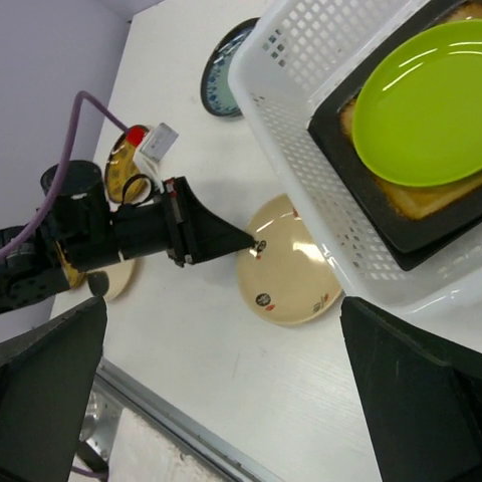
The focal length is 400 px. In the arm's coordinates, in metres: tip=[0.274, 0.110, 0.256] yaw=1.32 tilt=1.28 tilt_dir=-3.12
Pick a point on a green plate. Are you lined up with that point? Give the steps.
Green plate: at (453, 97)
Going straight down, the gripper lands at: (433, 345)
Offset right in the image ≈ 0.062 m
Offset up in the image ≈ 0.197 m
Image right, in the arm's axes = (cos(yaw), sin(yaw)) = (cos(1.32), sin(1.32)) = (0.248, 0.969)
Image up, in the arm's axes = (-sin(yaw), cos(yaw)) = (-0.969, 0.248)
Move = offset right × image right + offset up × image up = 0.062 × (0.248, 0.969) + 0.197 × (-0.969, 0.248) = (-0.176, 0.109) m
Target = tip + move = (0.274, 0.110) + (-0.176, 0.109) = (0.098, 0.219) m
Length of the move = √((-0.176)² + 0.109²) = 0.207 m
Lined up (within 0.02 m)? 0.207 ≥ 0.02, so no
